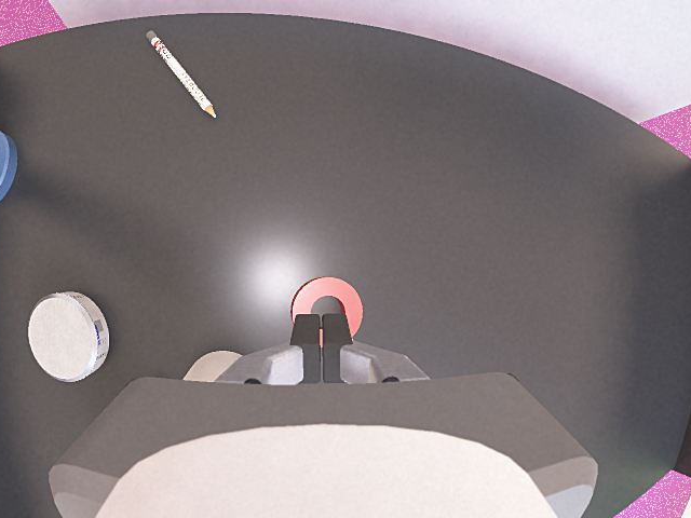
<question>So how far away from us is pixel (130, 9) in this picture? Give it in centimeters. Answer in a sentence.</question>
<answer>The depth is 43.3 centimeters.</answer>
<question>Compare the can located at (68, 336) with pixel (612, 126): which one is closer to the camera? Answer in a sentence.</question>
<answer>Pretty sure it's the can located at (68, 336).</answer>
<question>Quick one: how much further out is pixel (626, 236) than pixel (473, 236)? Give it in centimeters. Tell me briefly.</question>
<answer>Around 8.0 centimeters, I think.</answer>
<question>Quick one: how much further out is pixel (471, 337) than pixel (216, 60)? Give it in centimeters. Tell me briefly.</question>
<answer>About 5.7 centimeters further away.</answer>
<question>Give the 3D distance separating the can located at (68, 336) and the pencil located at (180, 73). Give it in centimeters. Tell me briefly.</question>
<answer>Best guess: 27.8 centimeters.</answer>
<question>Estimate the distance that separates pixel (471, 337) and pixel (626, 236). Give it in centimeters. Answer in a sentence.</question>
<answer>That's roughly 36.3 centimeters.</answer>
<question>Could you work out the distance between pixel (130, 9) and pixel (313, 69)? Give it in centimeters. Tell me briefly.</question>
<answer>Around 45.0 centimeters.</answer>
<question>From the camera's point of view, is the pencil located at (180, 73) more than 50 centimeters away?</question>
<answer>No</answer>
